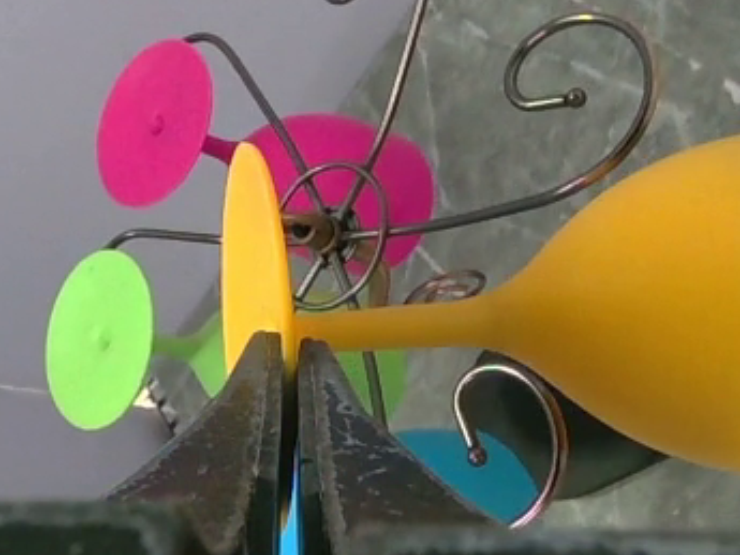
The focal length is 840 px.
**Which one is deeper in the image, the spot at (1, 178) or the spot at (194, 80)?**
The spot at (1, 178)

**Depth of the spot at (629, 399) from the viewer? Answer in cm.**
18.0 cm

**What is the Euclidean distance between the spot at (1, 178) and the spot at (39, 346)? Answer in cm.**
18.2 cm

